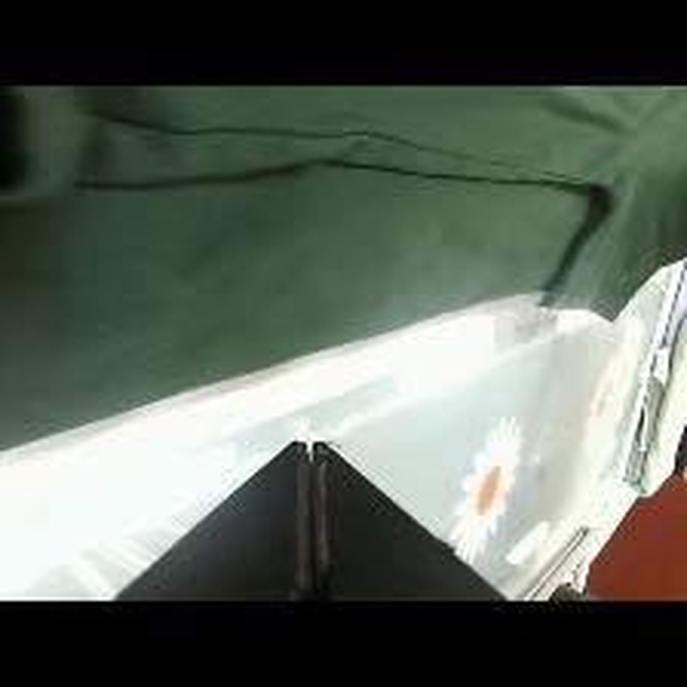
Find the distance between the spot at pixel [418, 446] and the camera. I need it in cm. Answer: 40.3 cm, roughly.
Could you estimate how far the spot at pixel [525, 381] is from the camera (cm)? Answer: The camera is 51.7 cm from the spot at pixel [525, 381].
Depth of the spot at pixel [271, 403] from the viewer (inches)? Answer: I'd say 11.0 in.
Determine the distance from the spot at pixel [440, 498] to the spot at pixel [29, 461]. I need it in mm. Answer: I'd say 299 mm.
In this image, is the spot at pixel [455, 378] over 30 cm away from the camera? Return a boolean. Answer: true
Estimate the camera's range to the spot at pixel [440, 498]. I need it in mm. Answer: Depth: 451 mm.
